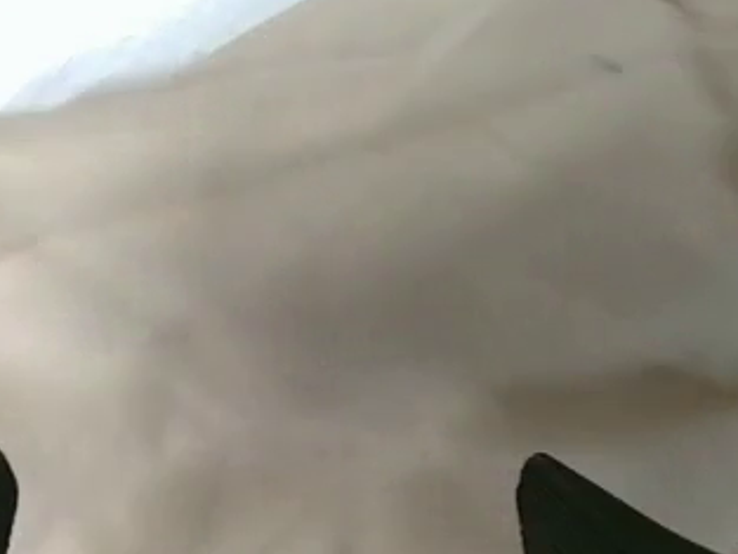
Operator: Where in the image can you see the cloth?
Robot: (373,383)
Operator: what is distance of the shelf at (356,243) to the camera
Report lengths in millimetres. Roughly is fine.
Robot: not visible
